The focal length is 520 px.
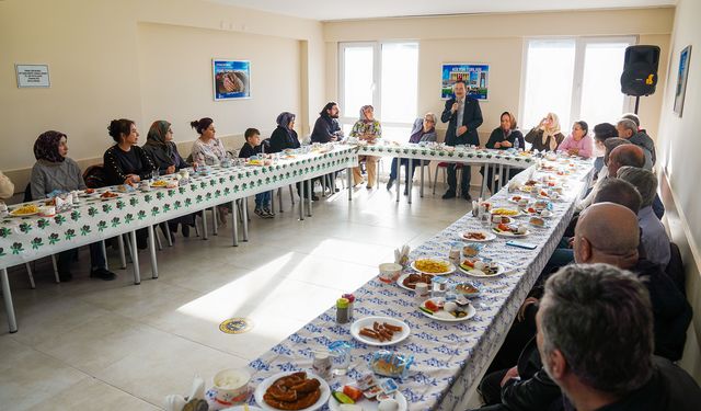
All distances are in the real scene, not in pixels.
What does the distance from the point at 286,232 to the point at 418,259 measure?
321 centimetres

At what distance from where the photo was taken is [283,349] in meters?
1.92

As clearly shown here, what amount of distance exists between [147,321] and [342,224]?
2.91 metres

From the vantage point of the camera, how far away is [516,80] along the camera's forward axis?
7691 millimetres

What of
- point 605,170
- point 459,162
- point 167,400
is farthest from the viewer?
point 459,162

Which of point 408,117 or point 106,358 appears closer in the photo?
point 106,358

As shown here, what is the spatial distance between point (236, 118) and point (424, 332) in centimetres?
596

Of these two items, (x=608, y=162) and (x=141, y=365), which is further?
(x=608, y=162)

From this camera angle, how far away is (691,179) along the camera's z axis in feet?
10.5

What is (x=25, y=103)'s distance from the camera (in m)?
4.75

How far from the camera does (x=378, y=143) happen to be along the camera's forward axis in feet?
24.2

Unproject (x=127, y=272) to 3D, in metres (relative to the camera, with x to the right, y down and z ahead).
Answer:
(-1.99, 0.60, 4.60)

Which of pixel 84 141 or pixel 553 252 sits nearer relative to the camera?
pixel 553 252

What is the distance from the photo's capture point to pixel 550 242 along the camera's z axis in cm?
328

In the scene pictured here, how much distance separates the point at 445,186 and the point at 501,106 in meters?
1.49

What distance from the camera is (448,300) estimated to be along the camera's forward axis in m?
2.31

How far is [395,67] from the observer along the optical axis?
8633 millimetres

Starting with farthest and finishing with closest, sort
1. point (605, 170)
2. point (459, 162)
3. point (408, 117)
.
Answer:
point (408, 117)
point (459, 162)
point (605, 170)

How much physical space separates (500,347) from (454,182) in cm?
536

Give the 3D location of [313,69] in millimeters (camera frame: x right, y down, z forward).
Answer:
(-624, -2310, 8773)

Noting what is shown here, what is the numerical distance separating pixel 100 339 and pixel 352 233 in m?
2.95

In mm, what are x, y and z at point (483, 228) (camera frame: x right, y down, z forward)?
(882, 152, 3420)

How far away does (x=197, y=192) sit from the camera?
4613 millimetres
